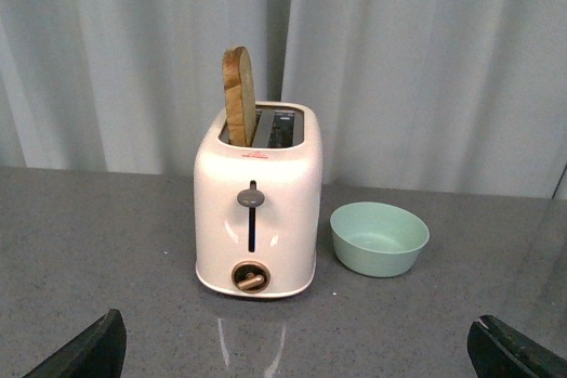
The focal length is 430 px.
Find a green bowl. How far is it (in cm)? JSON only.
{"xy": [379, 238], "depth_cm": 58.4}
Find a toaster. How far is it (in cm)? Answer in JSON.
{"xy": [256, 193], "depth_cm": 38.1}
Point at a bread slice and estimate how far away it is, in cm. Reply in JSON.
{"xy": [239, 95], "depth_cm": 43.1}
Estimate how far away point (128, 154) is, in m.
0.74
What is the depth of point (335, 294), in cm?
48.9
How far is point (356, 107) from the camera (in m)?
0.67
